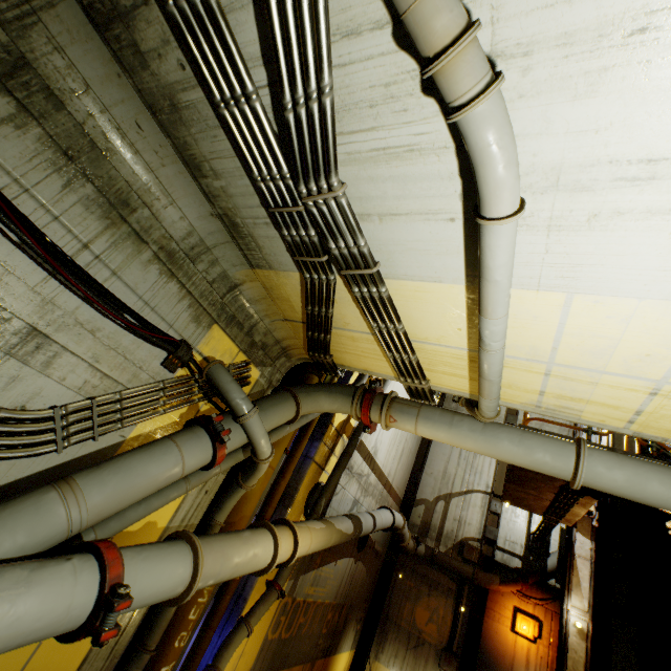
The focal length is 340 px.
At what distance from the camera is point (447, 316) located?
3.57m

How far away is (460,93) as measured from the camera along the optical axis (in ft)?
5.70

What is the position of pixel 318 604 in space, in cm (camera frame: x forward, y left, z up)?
(895, 46, -718)

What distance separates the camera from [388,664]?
12.1 m

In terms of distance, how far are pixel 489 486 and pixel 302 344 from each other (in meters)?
13.0

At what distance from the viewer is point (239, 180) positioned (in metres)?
3.27

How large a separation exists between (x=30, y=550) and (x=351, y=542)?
9634 mm

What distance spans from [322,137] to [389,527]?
32.7 ft

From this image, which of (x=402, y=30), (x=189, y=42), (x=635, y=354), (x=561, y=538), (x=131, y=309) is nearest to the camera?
(x=402, y=30)

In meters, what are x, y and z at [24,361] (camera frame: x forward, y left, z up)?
(2.89, 2.68, -0.22)

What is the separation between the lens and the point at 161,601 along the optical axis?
3.11 metres

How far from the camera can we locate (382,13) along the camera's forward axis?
6.01 ft

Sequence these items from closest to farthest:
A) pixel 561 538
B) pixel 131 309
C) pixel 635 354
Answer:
pixel 635 354, pixel 131 309, pixel 561 538

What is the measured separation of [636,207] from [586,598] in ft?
41.5

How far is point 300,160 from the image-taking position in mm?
2650

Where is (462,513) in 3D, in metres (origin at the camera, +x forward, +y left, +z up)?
(14.20, -5.39, -7.52)

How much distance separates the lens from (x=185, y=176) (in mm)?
3529

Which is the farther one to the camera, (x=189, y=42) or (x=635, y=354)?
(x=635, y=354)

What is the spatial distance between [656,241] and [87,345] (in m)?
4.70

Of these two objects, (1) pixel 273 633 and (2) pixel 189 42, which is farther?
(1) pixel 273 633

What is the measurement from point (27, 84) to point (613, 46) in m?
3.94

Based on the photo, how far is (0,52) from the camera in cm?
250

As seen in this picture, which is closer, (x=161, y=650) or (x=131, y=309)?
(x=131, y=309)
